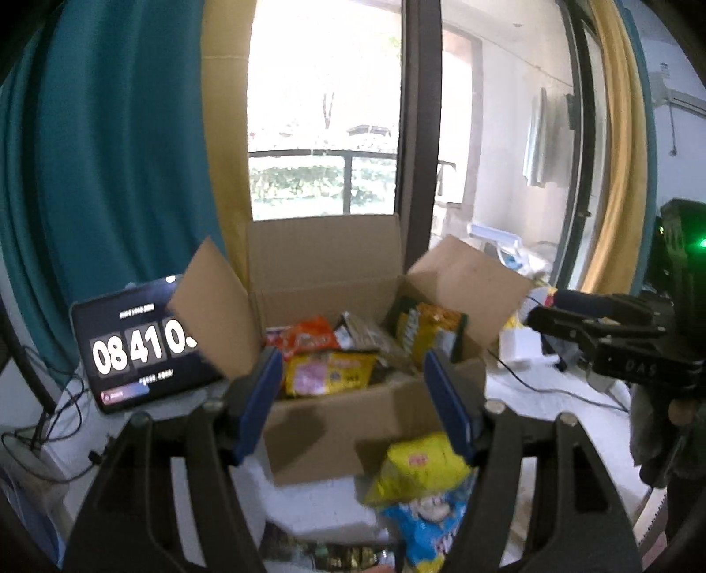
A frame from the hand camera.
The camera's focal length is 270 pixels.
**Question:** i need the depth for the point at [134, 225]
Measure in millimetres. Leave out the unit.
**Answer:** 302

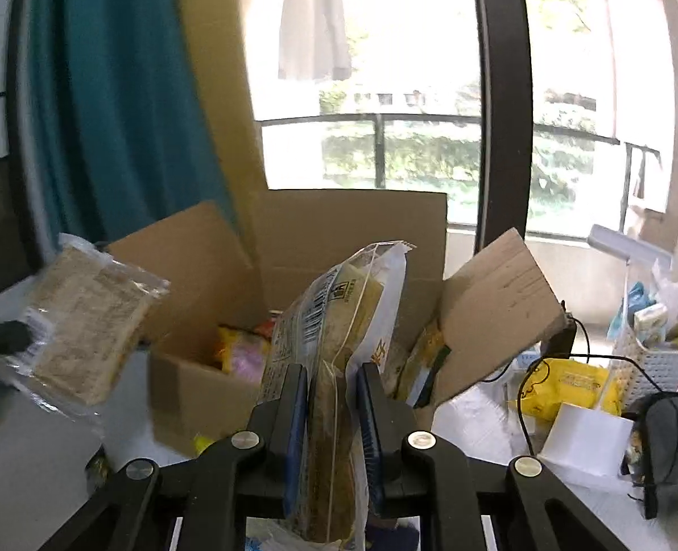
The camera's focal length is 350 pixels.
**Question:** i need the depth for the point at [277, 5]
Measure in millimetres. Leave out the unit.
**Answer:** 1241

